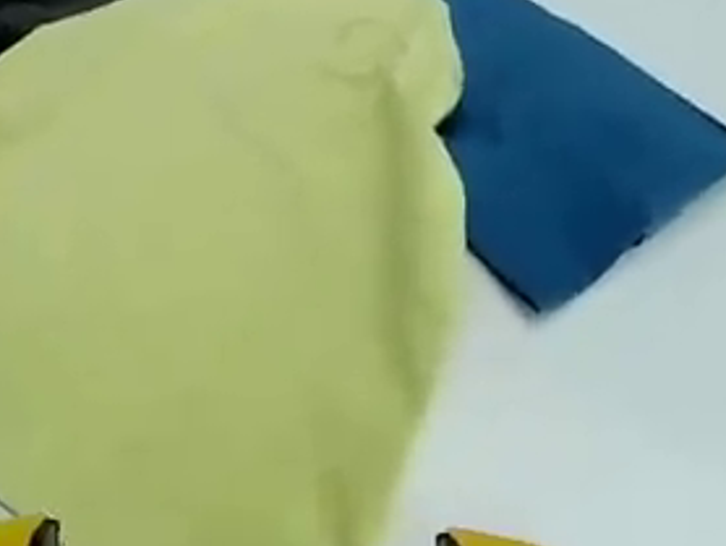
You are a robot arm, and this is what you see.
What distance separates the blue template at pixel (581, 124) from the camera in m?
0.252 m
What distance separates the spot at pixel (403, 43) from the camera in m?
0.288 m
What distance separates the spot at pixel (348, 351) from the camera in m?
0.189 m
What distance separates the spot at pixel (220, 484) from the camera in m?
0.162 m
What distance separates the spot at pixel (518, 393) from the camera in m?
0.181 m
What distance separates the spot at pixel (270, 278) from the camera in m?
0.207 m
